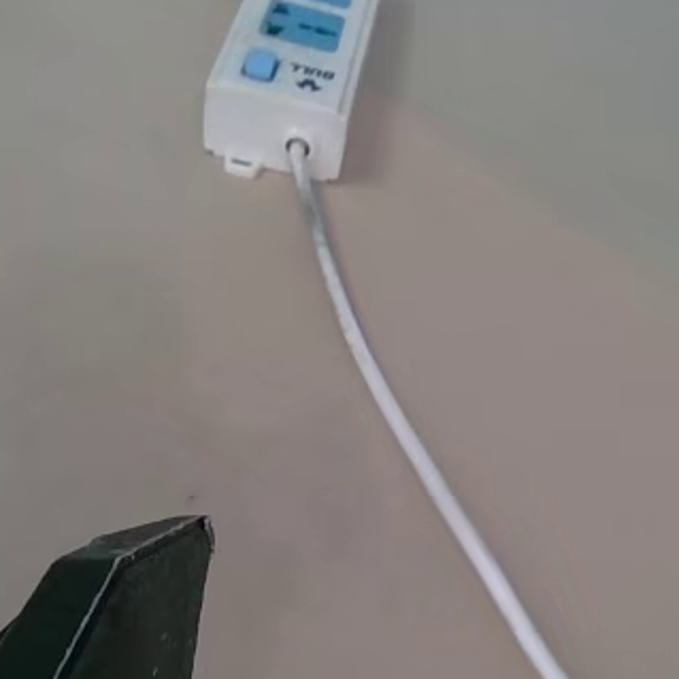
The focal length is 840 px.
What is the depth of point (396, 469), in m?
0.285
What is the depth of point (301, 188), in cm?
34.2
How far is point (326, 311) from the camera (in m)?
0.318
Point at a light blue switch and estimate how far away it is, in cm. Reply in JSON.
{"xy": [260, 62], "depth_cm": 33.4}
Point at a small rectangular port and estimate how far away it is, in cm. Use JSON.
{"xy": [294, 24], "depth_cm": 35.7}
